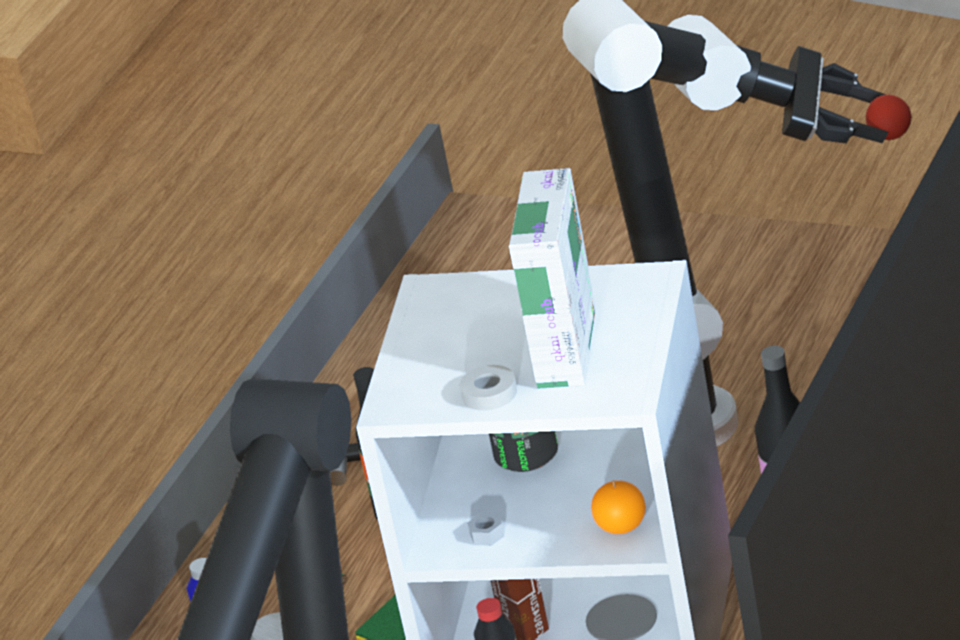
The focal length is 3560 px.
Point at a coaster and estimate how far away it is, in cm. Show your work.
Pixel: (621, 617)
Edges: (586, 617), (656, 617)
Size in the image = 656 − 586 = 70 px
Physical size ≈ 9.1 cm
Depth = focal length × physical size / size in the image = 3560 × 9.1 / 70 = 462.8 cm
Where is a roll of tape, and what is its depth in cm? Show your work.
Pixel: (490, 395)
Edges: (461, 393), (515, 381)
Size in the image = √((515 − 461)² + (393 − 381)²) = 55 px
Physical size ≈ 6.6 cm
Depth = focal length × physical size / size in the image = 3560 × 6.6 / 55 = 427.2 cm
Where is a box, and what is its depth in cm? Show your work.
Pixel: (553, 278)
Edges: (533, 171), (572, 386)
Size in the image = √((572 − 533)² + (386 − 171)²) = 219 px
Physical size ≈ 25.9 cm
Depth = focal length × physical size / size in the image = 3560 × 25.9 / 219 = 421.0 cm
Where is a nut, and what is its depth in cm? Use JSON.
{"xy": [486, 529], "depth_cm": 435.5}
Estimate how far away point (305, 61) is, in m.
7.259
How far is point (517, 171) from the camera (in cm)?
676.8
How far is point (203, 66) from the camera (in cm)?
731.5
